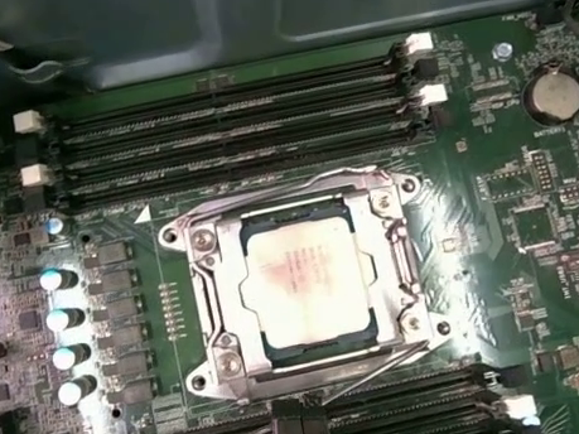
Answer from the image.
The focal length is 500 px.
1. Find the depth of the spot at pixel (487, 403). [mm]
182 millimeters
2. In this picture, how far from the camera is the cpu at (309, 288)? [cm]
18.3 centimeters
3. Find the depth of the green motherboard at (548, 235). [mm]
200 millimeters
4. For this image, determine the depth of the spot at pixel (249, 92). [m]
0.196 meters
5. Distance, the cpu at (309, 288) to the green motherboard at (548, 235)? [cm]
9.8 centimeters
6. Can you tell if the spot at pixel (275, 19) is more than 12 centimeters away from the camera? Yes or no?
yes
